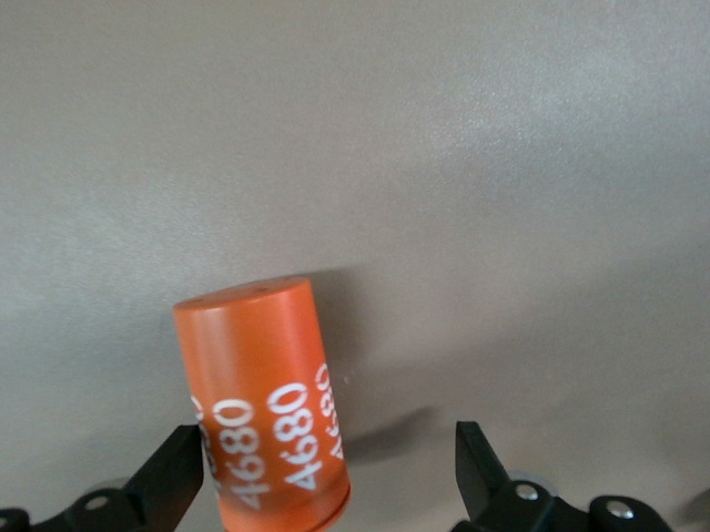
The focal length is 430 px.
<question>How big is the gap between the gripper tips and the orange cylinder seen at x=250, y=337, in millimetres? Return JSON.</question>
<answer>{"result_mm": 62}</answer>
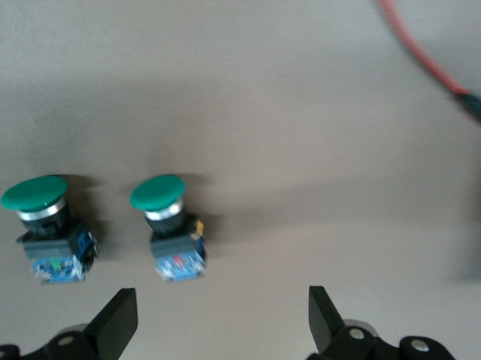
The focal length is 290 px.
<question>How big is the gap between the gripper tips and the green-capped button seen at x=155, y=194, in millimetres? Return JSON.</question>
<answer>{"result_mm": 82}</answer>
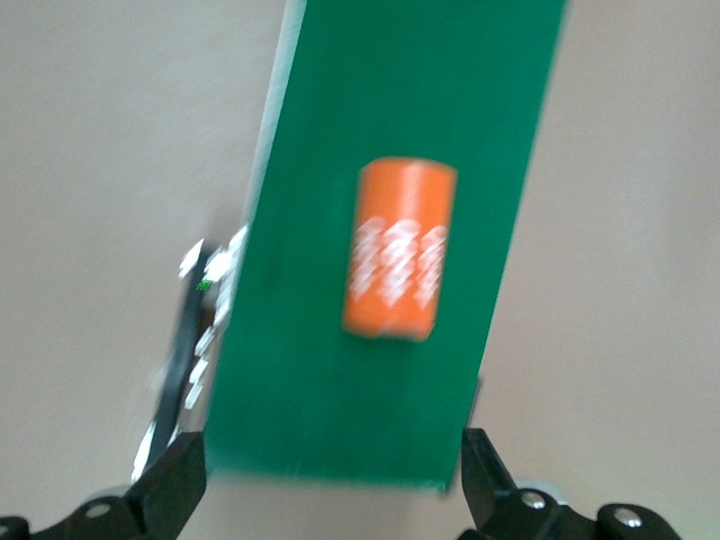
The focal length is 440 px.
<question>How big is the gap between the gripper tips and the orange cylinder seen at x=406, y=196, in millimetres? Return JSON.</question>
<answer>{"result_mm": 121}</answer>
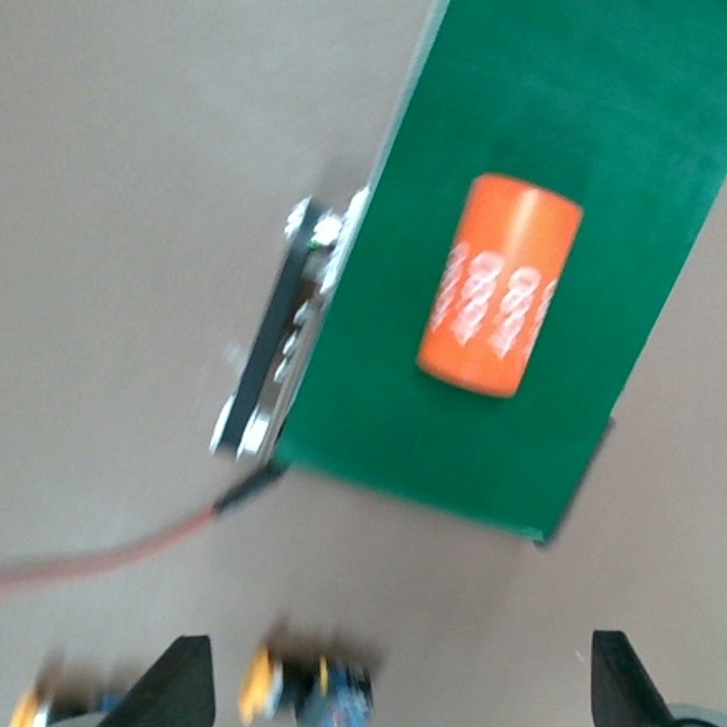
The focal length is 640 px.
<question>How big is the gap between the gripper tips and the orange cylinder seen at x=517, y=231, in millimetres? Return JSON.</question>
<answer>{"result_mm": 164}</answer>
